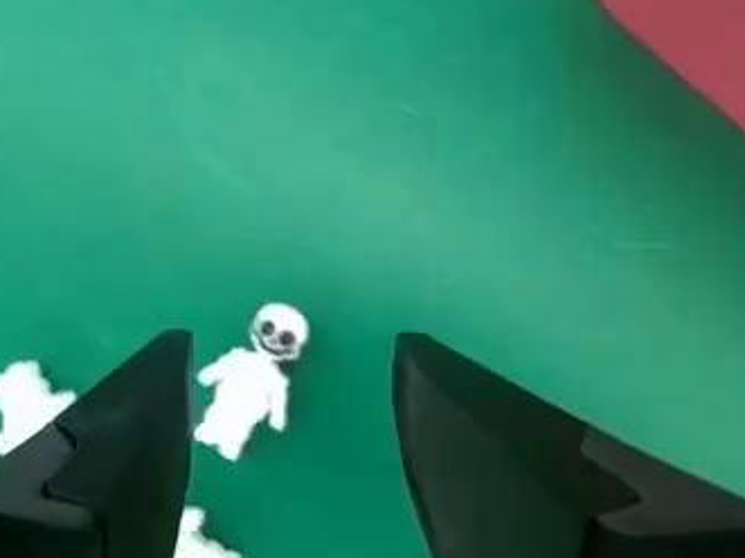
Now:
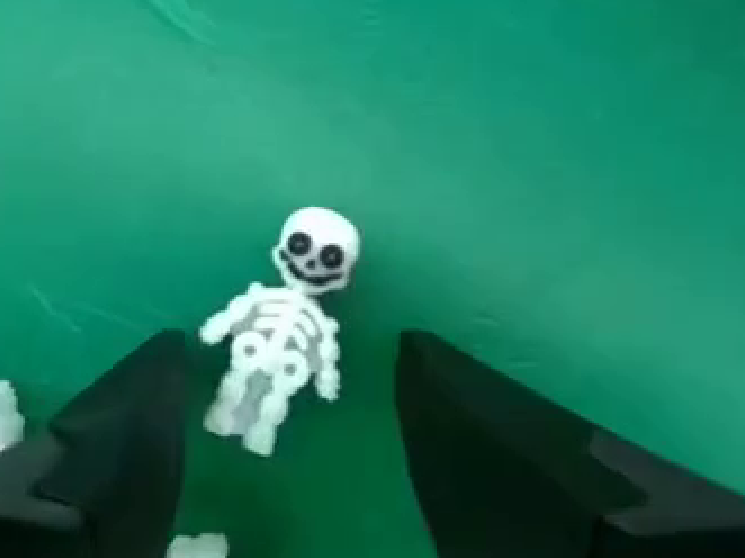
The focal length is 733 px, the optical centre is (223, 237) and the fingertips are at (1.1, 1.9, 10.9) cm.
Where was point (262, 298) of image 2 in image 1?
[241, 358]
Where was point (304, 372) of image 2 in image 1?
[263, 409]
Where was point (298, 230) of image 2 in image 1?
[267, 319]
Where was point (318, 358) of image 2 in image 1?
[273, 401]
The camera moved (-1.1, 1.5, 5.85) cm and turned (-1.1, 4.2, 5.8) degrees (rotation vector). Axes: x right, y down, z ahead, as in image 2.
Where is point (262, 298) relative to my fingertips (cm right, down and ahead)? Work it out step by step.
Match in image 1: (241, 358)
Lens distortion: small
With the camera's turn undone = (241, 358) rotated by (1.1, -4.2, -5.8) degrees = (199, 344)
Parallax in x = 199 − 262 = -63 px
Pixels from centre = 199 − 223 = -24 px
Depth = (focal length × move right − pixels from centre × move ahead) ÷ parallax = (733 × (-1.1) − (-24) × 5.85) ÷ (-63) = (-806.3 − (-140.4)) ÷ (-63) = -665.9 ÷ (-63) = 10.6 cm
Right of the camera = (x − centre x) × depth ÷ focal length = (262 − 223) × 10.6 ÷ 733 = 0.6 cm
Down from the camera = (y − centre y) × depth ÷ focal length = (298 − 237) × 10.6 ÷ 733 = 0.9 cm
Offset = (right, down, depth) − fingertips = (0.6, 0.9, 10.6) − (1.1, 1.9, 10.9) = (-0.5, -1.0, -0.3) cm
Would closing now pinch that exact spot? maybe
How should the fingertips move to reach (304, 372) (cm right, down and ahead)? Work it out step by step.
Match in image 1: (263, 409)
Lens distortion: small
With the camera's turn undone = (263, 409) rotated by (1.1, -4.2, -5.8) degrees = (226, 392)
Parallax in x = 226 − 304 = -78 px
Pixels from centre = 226 − 223 = 3 px
Depth = (focal length × move right − pixels from centre × move ahead) ÷ parallax = (733 × (-1.1) − 3 × 5.85) ÷ (-78) = (-806.3 − 17.55) ÷ (-78) = -823.85 ÷ (-78) = 10.6 cm
Right of the camera = (x − centre x) × depth ÷ focal length = (304 − 223) × 10.6 ÷ 733 = 1.2 cm
Down from the camera = (y − centre y) × depth ÷ focal length = (372 − 237) × 10.6 ÷ 733 = 2.0 cm
Offset = (right, down, depth) − fingertips = (1.2, 2.0, 10.6) − (1.1, 1.9, 10.9) = (0.1, 0.1, -0.3) cm
Would closing now pinch that exact spot? yes
